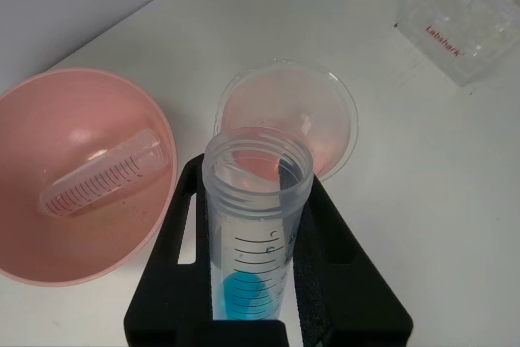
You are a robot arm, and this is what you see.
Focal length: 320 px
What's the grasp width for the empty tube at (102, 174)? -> 2.9 cm
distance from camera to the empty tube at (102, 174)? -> 24.1 cm
